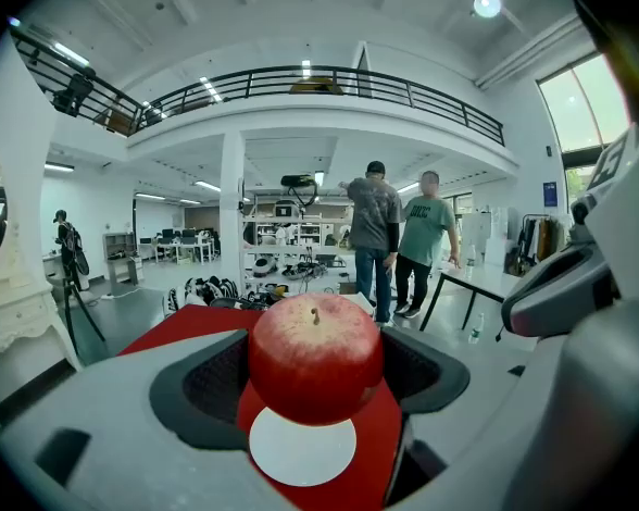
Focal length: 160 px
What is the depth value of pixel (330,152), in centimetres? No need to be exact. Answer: 302 centimetres from the camera.
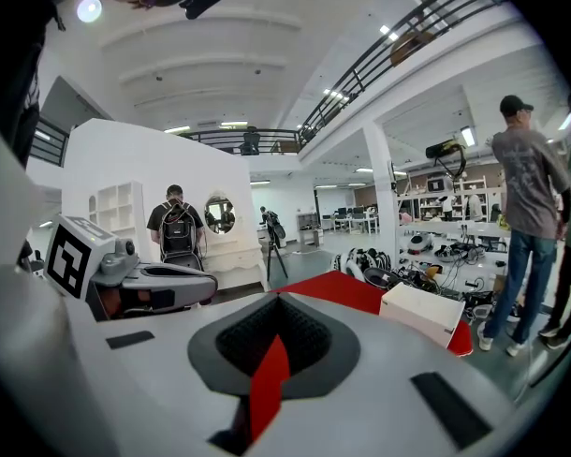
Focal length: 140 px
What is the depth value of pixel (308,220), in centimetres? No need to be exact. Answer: 532 centimetres from the camera.
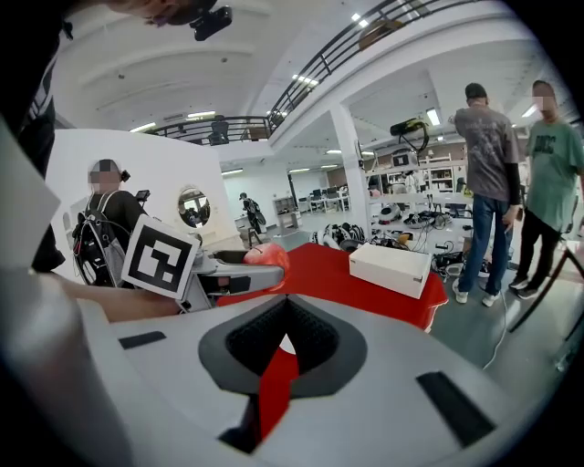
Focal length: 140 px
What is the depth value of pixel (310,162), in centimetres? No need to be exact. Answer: 559 centimetres from the camera.
